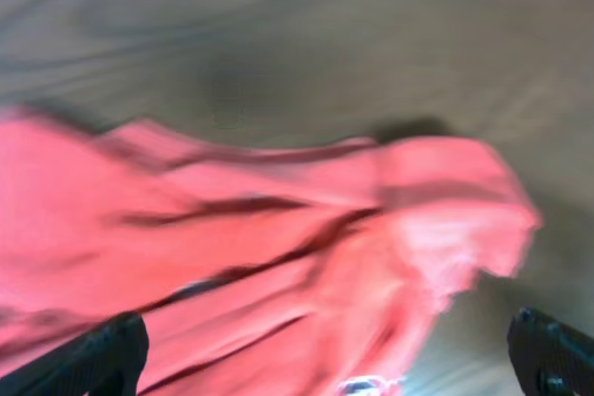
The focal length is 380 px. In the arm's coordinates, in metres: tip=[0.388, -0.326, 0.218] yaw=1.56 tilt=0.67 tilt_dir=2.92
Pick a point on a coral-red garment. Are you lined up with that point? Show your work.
Coral-red garment: at (335, 236)
Going straight down, the gripper lands at: (283, 288)
Error right in the picture ~ 0.041 m
Error up in the picture ~ 0.042 m
Picture right, in the arm's axes = (cos(yaw), sin(yaw)) = (cos(1.56), sin(1.56)) = (0.011, 1.000)
Picture up, in the arm's axes = (-sin(yaw), cos(yaw)) = (-1.000, 0.011)
Move = error right * picture right + error up * picture up = 0.041 * (0.011, 1.000) + 0.042 * (-1.000, 0.011) = (-0.042, 0.041) m
Target = tip + move = (0.388, -0.326) + (-0.042, 0.041) = (0.346, -0.285) m
Length of the move = sqrt((-0.042)**2 + 0.041**2) = 0.059 m
Lined up (within 0.02 m)? 0.059 >= 0.02, so no
